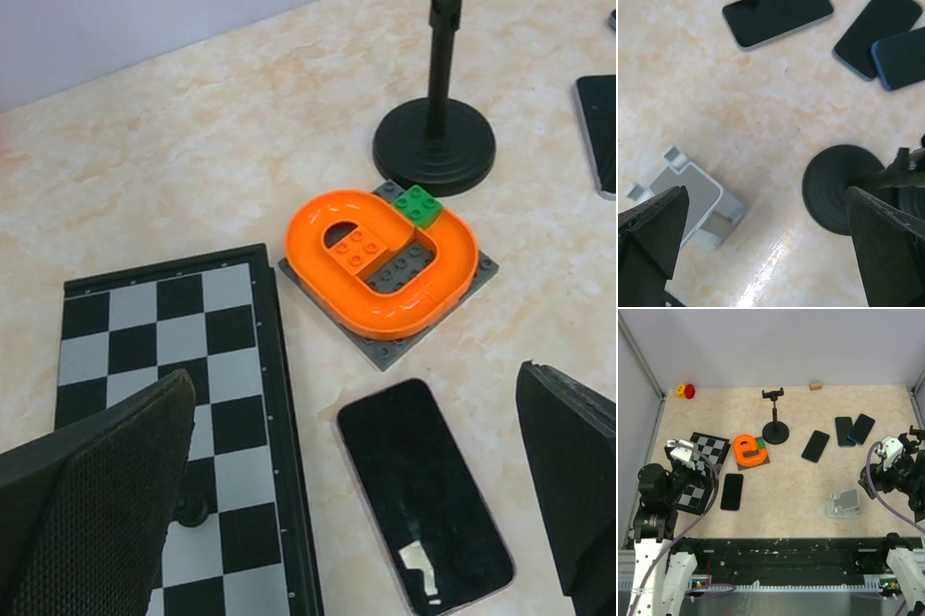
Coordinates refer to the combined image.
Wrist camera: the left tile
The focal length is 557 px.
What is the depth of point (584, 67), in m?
0.560
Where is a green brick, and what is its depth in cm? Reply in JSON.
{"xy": [418, 205], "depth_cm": 45.1}
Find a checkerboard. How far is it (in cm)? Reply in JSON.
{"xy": [229, 374], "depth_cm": 38.1}
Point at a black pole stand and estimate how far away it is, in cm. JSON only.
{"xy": [434, 141], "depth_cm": 49.8}
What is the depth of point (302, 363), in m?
0.423
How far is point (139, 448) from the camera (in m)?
0.107
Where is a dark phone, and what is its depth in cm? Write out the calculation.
Location: (425, 494)
Opposite edges: (374, 519), (471, 478)
Size in pixels = √((471 - 374)² + (519 - 478)²) = 105 px
Physical size ≈ 6.9 cm
Distance from the camera = focal length · physical size / size in pixels = 557 · 6.9 / 105 = 36.6 cm
